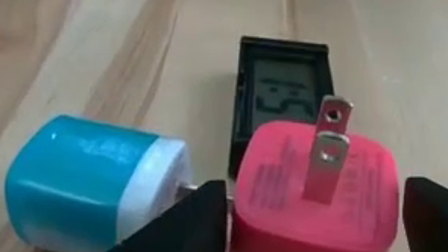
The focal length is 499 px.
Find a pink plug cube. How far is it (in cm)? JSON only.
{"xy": [310, 230], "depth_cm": 9.6}
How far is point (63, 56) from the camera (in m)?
0.192
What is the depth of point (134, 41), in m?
0.207
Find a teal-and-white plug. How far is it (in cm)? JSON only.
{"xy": [93, 187], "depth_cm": 10.9}
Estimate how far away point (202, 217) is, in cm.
8.6
